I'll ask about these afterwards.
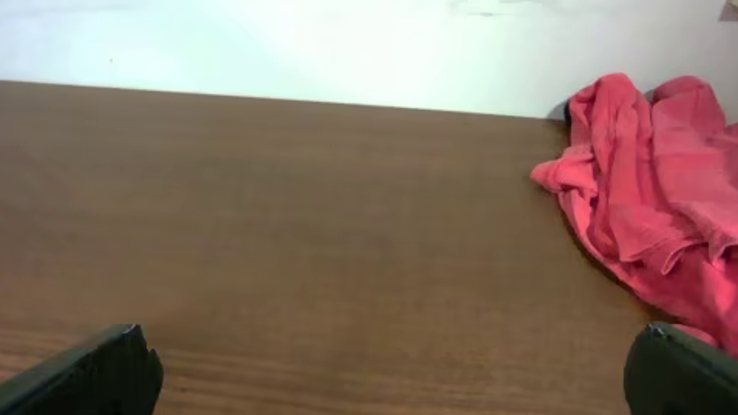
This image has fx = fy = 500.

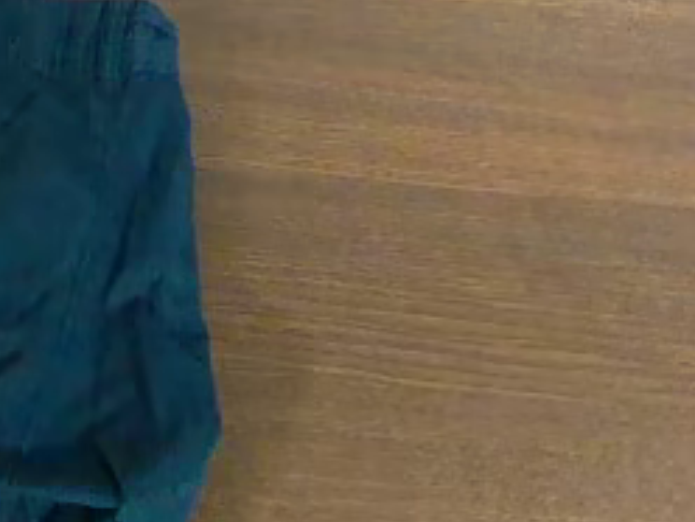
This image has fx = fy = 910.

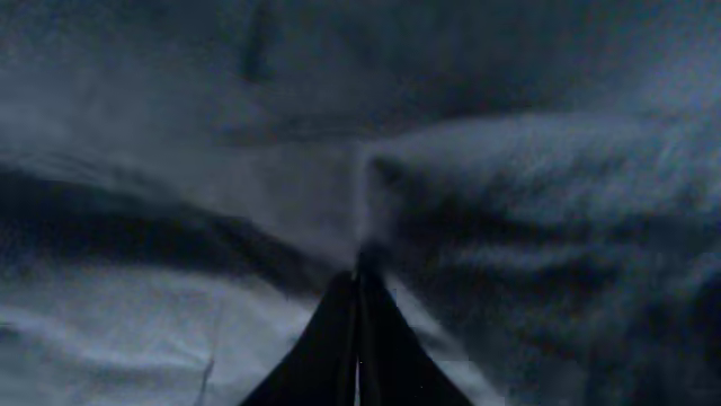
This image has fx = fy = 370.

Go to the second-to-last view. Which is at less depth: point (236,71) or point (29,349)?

point (29,349)

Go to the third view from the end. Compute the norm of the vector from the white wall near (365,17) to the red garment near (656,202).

36.0 cm

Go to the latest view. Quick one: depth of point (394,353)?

6.2 cm

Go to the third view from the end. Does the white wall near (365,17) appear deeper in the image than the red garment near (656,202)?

yes

